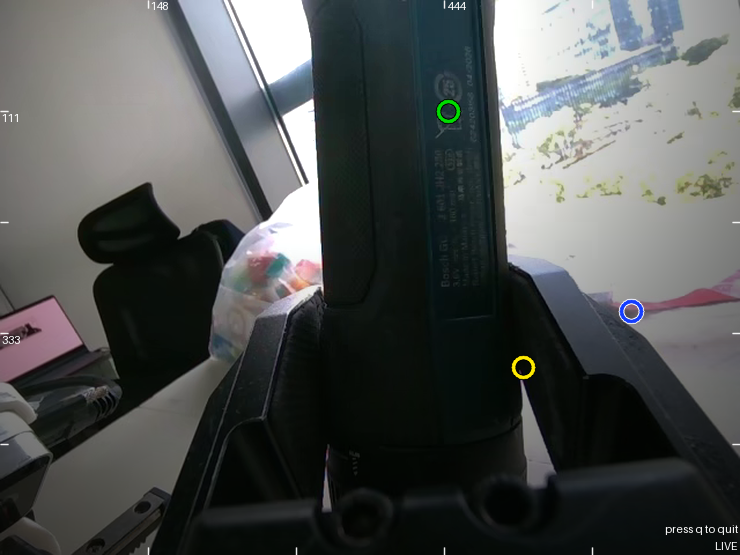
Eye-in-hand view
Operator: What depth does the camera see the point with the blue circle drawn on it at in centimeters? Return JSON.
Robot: {"result_cm": 37.2}
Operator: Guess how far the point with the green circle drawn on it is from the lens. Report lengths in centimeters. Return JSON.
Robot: {"result_cm": 7.3}
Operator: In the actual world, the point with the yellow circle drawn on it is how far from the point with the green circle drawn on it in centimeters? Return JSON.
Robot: {"result_cm": 4.5}
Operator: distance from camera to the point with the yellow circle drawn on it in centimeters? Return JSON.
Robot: {"result_cm": 7.8}
